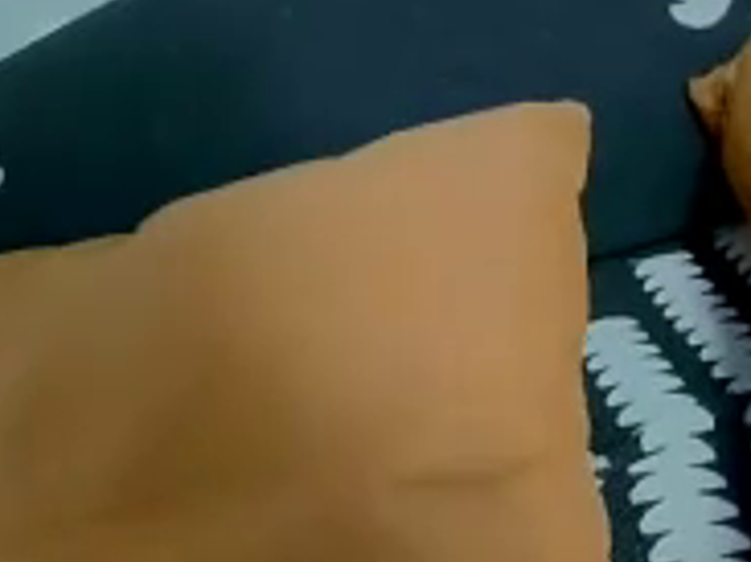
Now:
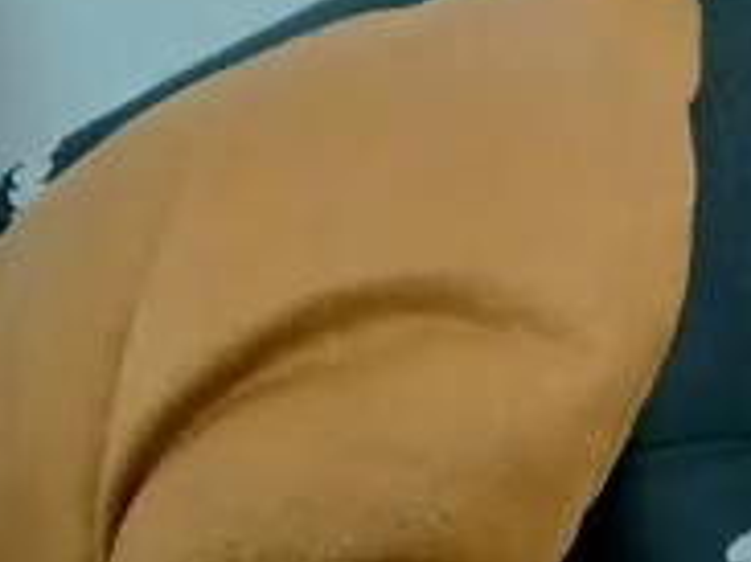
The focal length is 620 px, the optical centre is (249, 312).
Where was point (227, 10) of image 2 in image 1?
out of view
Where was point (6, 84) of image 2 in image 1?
out of view
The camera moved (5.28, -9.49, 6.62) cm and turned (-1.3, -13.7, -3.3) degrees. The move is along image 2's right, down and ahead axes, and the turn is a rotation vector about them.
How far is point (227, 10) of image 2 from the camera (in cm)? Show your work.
Match in image 1: out of view, so can't triangulate
Depth by eye: about 36.0 cm
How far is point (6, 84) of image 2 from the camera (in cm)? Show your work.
Match in image 1: out of view, so can't triangulate
Depth by eye: about 43.6 cm
